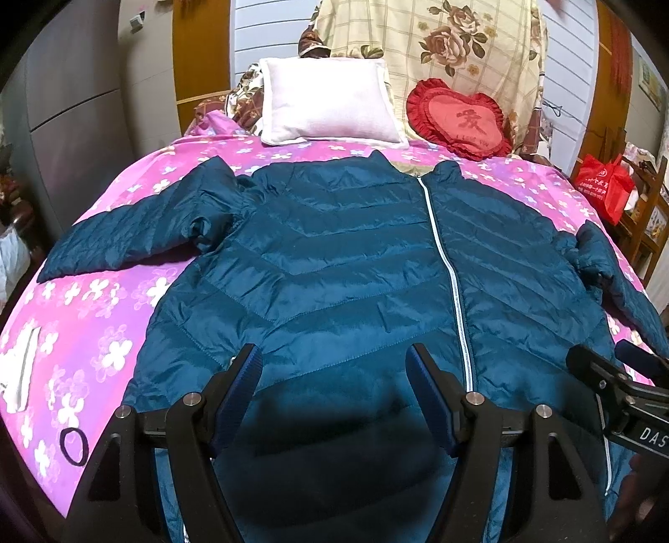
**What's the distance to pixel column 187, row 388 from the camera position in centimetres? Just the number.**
14.9

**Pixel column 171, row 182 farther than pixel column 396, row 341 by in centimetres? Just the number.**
23.6

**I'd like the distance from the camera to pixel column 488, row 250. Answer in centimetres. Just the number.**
28.8

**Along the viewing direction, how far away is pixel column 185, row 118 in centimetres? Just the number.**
95.5

